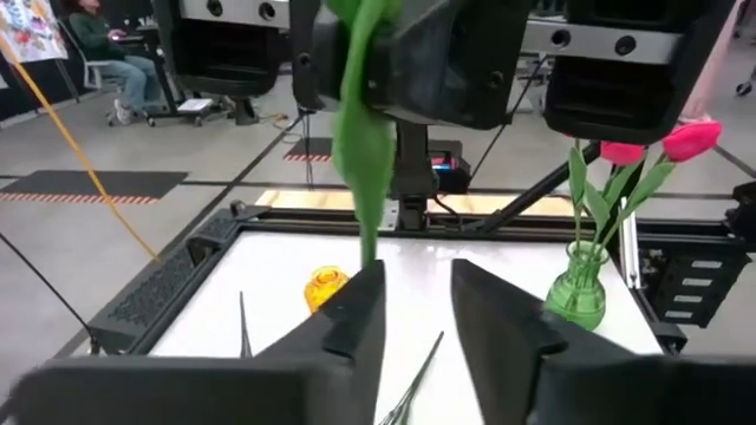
From where the picture was taken, the hanging tulip leaf at (359,141) is about 7.6 cm away.
To line up on the hanging tulip leaf at (359,141), the camera view shows the gripper should go up.
Relative to the gripper, the hanging tulip leaf at (359,141) is on the left.
